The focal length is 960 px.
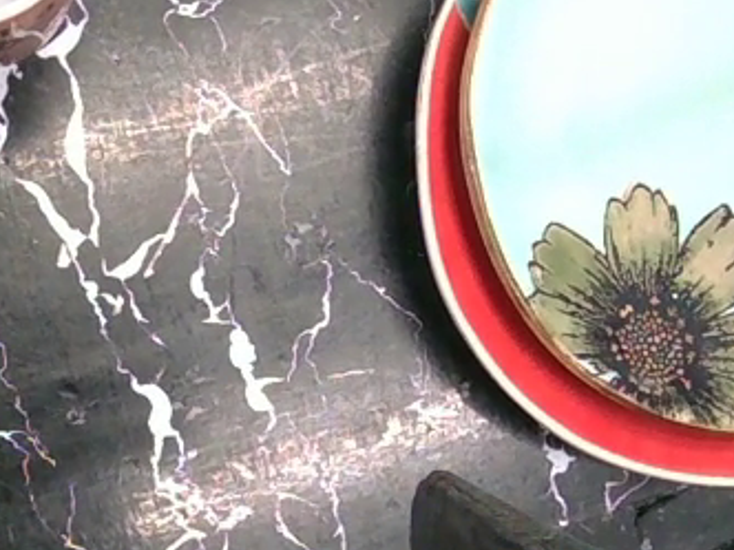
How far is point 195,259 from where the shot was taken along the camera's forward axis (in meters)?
0.314

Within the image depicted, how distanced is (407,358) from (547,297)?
0.049 m

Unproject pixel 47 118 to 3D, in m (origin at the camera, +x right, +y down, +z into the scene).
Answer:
(-0.102, -0.051, 0.300)

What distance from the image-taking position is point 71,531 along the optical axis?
0.298m

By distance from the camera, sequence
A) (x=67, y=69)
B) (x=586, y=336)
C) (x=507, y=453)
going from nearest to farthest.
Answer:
(x=67, y=69)
(x=586, y=336)
(x=507, y=453)

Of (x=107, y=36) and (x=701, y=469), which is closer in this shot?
(x=107, y=36)

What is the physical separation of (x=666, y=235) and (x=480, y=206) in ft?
0.235

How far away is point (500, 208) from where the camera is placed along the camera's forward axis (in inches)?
12.31

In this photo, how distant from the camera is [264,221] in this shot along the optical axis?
322 mm

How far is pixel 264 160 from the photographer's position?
322 millimetres

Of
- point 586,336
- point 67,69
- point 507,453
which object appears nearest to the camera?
point 67,69

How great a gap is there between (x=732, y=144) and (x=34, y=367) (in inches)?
9.39

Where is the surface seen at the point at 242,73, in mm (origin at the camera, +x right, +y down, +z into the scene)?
(-42, -66, 321)

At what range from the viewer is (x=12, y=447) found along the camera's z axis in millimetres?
293

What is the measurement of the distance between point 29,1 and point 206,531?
0.589ft

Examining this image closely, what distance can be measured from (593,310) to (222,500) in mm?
134

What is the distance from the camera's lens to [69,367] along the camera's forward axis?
0.299 m

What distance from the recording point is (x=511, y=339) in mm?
318

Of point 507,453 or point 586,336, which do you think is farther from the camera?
point 507,453

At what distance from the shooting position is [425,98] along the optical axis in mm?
310

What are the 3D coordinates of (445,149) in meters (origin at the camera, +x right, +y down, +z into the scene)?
(0.022, -0.038, 0.311)

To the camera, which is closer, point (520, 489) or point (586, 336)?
point (586, 336)

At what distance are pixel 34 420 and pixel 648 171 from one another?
215mm
